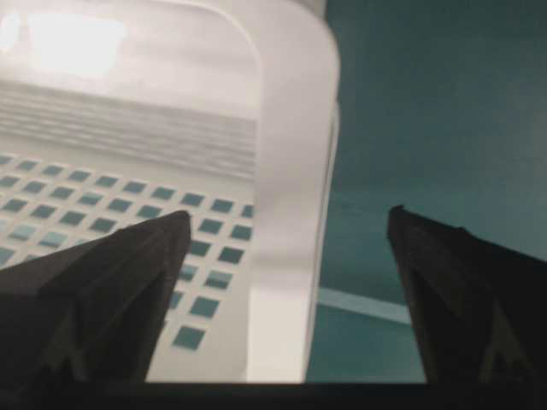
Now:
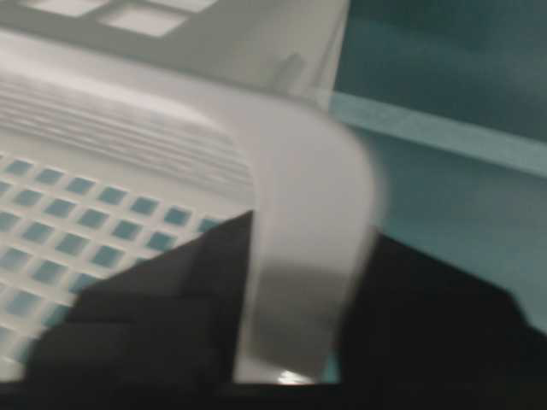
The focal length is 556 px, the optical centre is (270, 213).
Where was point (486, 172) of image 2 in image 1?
[409, 332]
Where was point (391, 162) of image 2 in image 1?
[347, 326]
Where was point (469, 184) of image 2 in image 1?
[400, 339]
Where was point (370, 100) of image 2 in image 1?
[327, 291]
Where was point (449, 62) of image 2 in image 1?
[372, 271]
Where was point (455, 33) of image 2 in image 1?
[371, 256]
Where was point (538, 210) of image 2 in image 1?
hidden
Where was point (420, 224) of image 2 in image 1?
[374, 363]
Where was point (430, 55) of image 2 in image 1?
[359, 267]
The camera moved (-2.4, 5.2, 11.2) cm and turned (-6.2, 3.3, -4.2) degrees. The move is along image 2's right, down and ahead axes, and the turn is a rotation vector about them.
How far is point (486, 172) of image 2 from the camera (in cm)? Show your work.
Same point in image 1: (409, 332)
Lens distortion: small
Corrected for the turn = (409, 332) rotated by (6.2, -3.3, 4.2) degrees = (367, 278)
Disparity in x = 367 - 486 = -119 px
Pixels from centre = 367 - 270 = 97 px
Depth = (focal length · move right - pixels from centre · move ahead) / disparity = (556 · (-2.4) - 97 · 11.2) / (-119) = (-1334.4 - 1086.4) / (-119) = -2420.8 / (-119) = 20.3 cm
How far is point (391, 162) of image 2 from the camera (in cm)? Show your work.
Same point in image 1: (347, 326)
Lens distortion: small
Corrected for the turn = (347, 326) rotated by (6.2, -3.3, 4.2) degrees = (308, 268)
Disparity in y = 268 - 162 = 106 px
Pixels from centre = 268 - 213 = 55 px
Depth = (focal length · move down - pixels from centre · move ahead) / disparity = (556 · 5.2 - 55 · 11.2) / 106 = (2891.2 - 616) / 106 = 2275.2 / 106 = 21.5 cm
